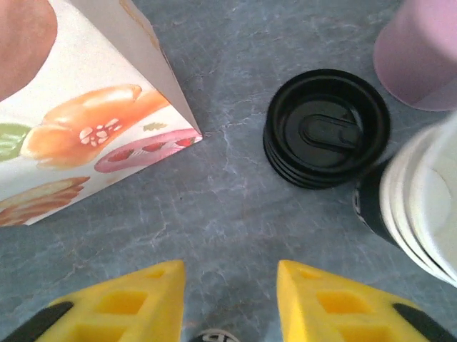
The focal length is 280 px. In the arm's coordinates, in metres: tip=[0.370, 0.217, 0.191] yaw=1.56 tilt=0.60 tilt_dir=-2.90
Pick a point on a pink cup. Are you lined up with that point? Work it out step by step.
Pink cup: at (416, 46)
Where the gripper would land if lowered vertically: (262, 228)
Gap right in the picture ≈ 0.119 m
Gap up in the picture ≈ 0.138 m
Picture right, in the arm's axes = (cos(yaw), sin(yaw)) = (cos(1.56), sin(1.56)) = (0.011, 1.000)
Picture up, in the arm's axes = (-sin(yaw), cos(yaw)) = (-1.000, 0.011)
Move = gap right × picture right + gap up × picture up = 0.119 × (0.011, 1.000) + 0.138 × (-1.000, 0.011) = (-0.137, 0.121) m
Target = tip + move = (0.370, 0.217) + (-0.137, 0.121) = (0.233, 0.338) m
Distance to move = √((-0.137)² + 0.121²) = 0.183 m
Lined up (within 0.02 m)? 0.183 ≥ 0.02, so no
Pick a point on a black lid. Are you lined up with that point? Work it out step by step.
Black lid: at (327, 126)
Where the gripper would land if lowered vertically: (262, 228)
Gap right in the picture ≈ 0.055 m
Gap up in the picture ≈ 0.086 m
Picture right, in the arm's axes = (cos(yaw), sin(yaw)) = (cos(1.56), sin(1.56)) = (0.011, 1.000)
Picture up, in the arm's axes = (-sin(yaw), cos(yaw)) = (-1.000, 0.011)
Move = gap right × picture right + gap up × picture up = 0.055 × (0.011, 1.000) + 0.086 × (-1.000, 0.011) = (-0.085, 0.056) m
Target = tip + move = (0.370, 0.217) + (-0.085, 0.056) = (0.285, 0.273) m
Distance to move = √((-0.085)² + 0.056²) = 0.102 m
Lined up (within 0.02 m)? 0.102 ≥ 0.02, so no
